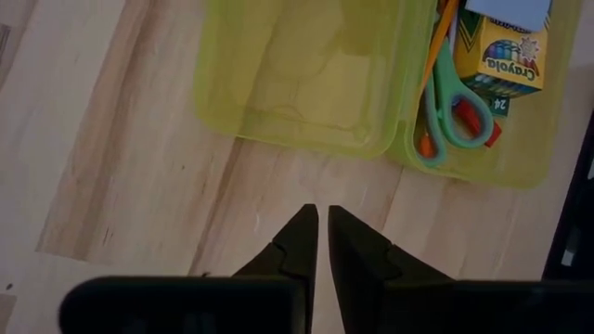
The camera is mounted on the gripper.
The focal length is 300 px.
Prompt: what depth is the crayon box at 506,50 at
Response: 23.2 cm.

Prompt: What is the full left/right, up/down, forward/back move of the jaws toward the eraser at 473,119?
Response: Right: 13.4 cm, up: 1.1 cm, forward: 15.0 cm.

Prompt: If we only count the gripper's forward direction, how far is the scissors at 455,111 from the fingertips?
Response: 15.7 cm.

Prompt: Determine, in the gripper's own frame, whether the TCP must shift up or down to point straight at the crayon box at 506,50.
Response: Up.

